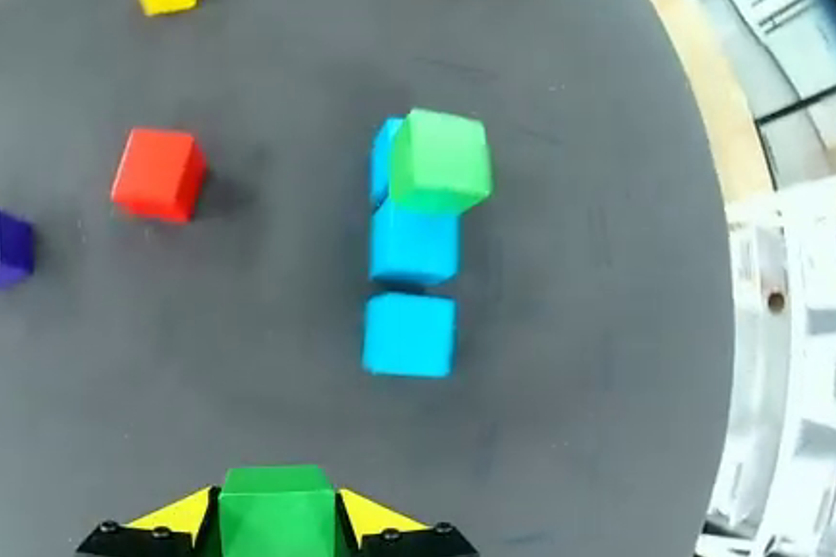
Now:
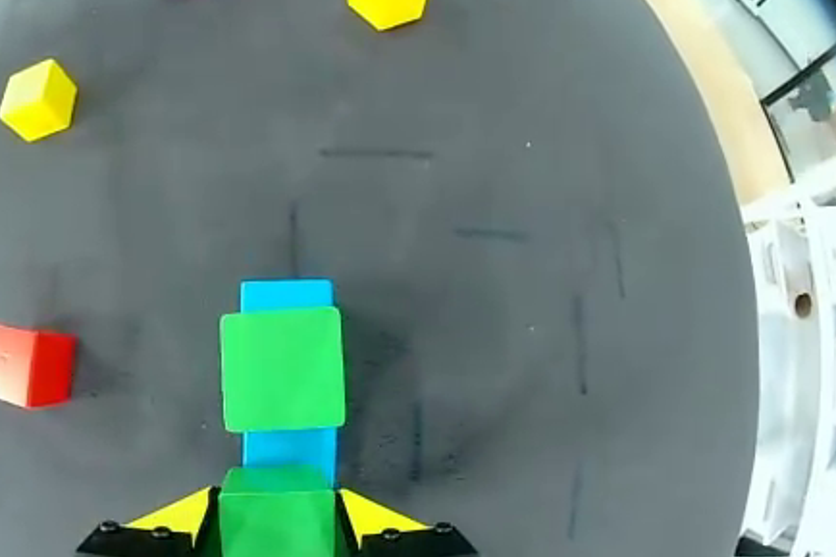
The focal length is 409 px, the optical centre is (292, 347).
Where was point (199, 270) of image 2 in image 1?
[327, 123]
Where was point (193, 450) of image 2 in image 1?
[318, 264]
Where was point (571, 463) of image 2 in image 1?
[601, 316]
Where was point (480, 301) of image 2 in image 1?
[533, 180]
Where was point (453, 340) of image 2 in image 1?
[516, 202]
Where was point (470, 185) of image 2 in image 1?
[522, 104]
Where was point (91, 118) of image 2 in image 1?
[210, 6]
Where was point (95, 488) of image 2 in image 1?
[208, 307]
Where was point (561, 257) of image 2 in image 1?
[584, 164]
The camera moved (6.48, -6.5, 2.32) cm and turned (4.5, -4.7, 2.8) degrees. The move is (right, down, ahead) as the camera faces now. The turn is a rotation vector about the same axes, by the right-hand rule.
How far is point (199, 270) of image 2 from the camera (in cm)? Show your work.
Match in image 1: (327, 123)
Lens distortion: too large to triangulate
Estimated depth ≈ 16.1 cm
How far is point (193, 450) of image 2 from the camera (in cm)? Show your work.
Match in image 1: (318, 264)
Lens distortion: small
Corrected for the turn = (318, 264) rotated by (-4.5, 4.7, -2.8) degrees = (348, 294)
Shift in y = 294 − 450 = -156 px
Pixels from centre = 294 − 347 = -53 px
Depth = (focal length × move down − pixels from centre × move ahead) / shift = (409 × (-6.5) − (-53) × 2.32) / (-156) = (-2658.5 − (-122.96)) / (-156) = -2535.54 / (-156) = 16.3 cm
